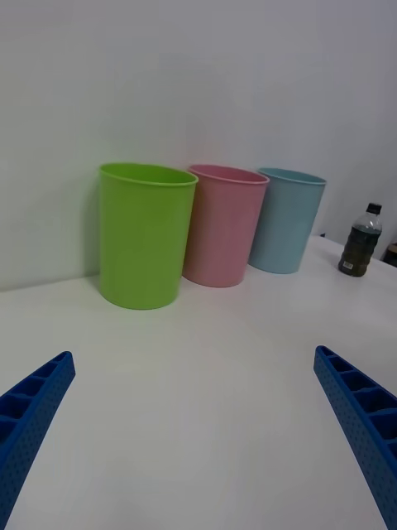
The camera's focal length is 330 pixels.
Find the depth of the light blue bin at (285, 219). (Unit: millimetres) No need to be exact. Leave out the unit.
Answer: 680
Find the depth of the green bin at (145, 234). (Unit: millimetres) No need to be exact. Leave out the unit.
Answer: 485
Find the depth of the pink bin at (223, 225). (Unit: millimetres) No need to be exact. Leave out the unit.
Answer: 581
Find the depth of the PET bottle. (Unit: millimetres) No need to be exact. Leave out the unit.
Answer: 751
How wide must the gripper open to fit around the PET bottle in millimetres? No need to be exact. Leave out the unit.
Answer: 64
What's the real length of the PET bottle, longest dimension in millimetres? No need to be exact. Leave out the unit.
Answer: 181
